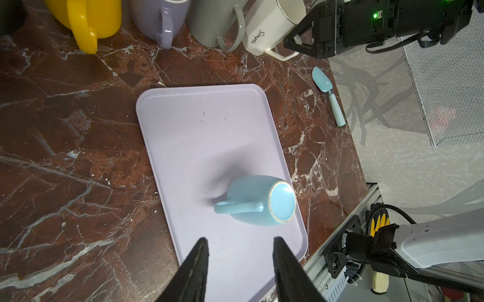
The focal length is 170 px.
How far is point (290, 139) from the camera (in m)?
0.44
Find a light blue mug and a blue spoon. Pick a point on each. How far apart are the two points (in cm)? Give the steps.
Light blue mug: pixel (261, 202), depth: about 24.2 cm
Blue spoon: pixel (320, 78), depth: about 55.7 cm
Offset across the image: about 37.2 cm
Depth offset = 55.7 - 24.2 = 31.5 cm
Distance = sqrt(offset across the image^2 + depth offset^2) = sqrt(37.2^2 + 31.5^2) = 48.7 cm
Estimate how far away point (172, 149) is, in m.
0.28
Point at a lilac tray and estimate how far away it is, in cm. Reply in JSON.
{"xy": [209, 131], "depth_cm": 32.0}
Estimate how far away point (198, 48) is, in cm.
33.9
